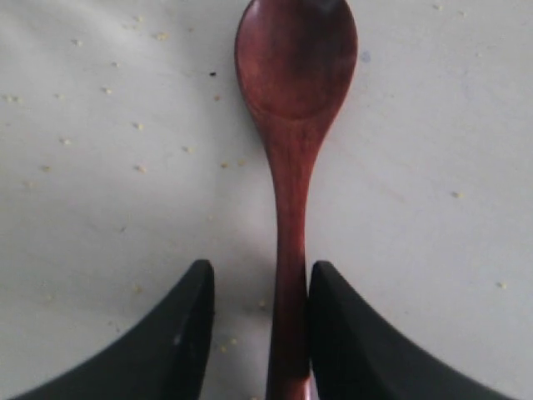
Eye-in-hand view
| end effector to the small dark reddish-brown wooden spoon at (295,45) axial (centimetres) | 3 |
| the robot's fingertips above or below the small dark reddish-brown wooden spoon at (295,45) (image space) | below |
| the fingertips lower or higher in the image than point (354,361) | higher |
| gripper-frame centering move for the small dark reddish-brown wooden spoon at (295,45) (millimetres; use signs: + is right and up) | (10, 67) |
